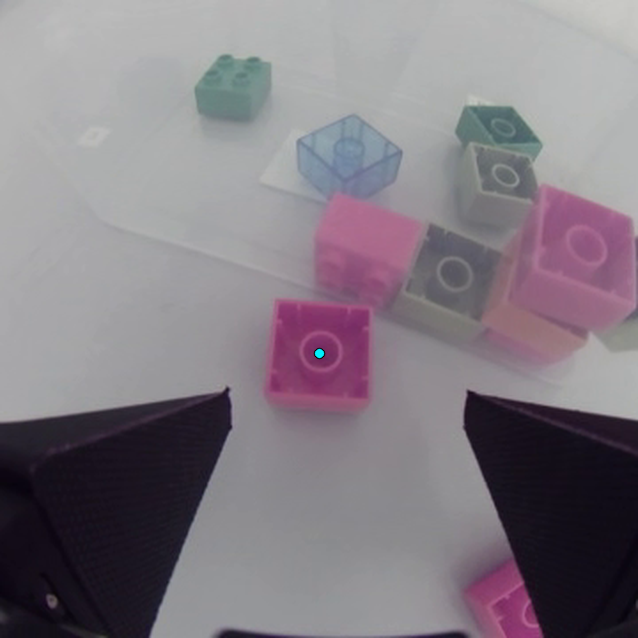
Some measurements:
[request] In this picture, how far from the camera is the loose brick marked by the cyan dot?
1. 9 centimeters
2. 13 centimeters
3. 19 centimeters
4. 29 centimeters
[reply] 2. 13 centimeters
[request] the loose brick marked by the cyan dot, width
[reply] 3 centimeters
